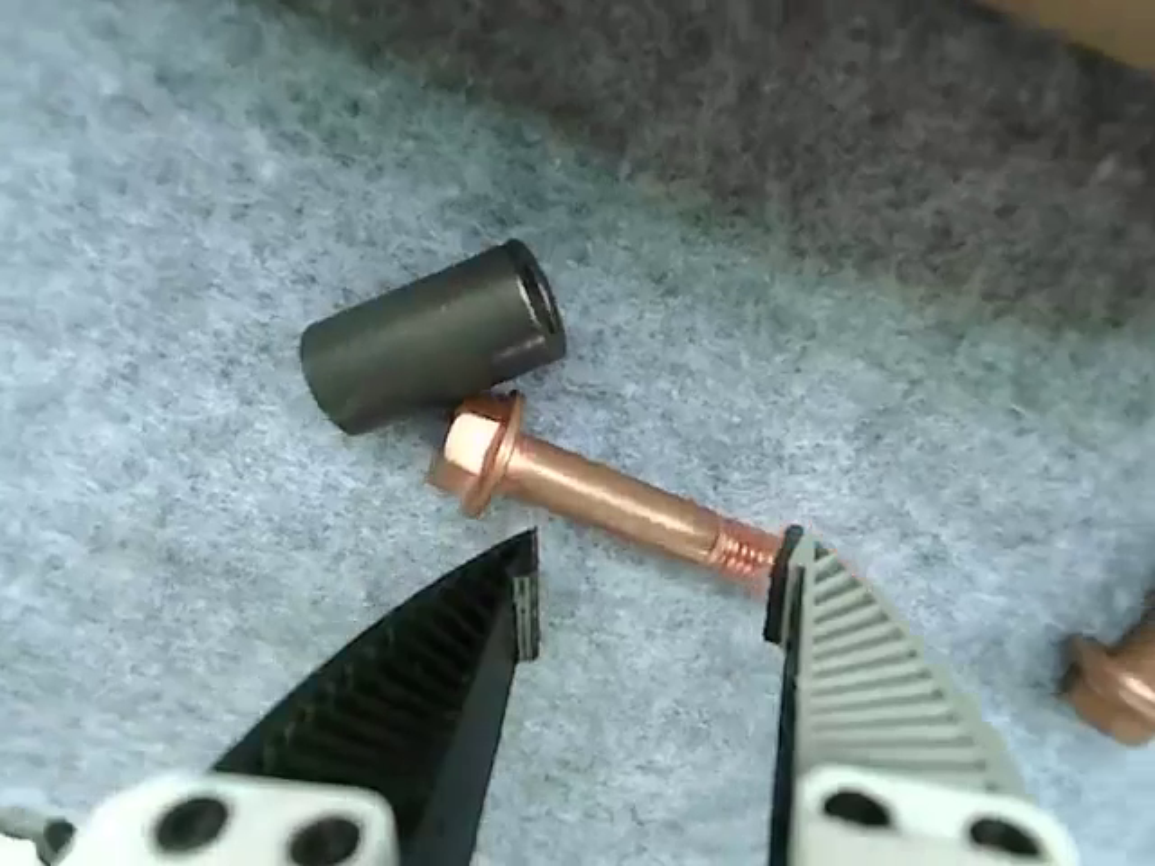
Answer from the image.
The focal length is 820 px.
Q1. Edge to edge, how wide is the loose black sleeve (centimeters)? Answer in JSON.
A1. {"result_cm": 1.9}

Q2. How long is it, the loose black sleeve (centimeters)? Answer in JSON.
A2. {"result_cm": 3.7}

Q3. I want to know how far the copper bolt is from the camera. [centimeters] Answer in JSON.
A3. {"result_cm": 12.7}

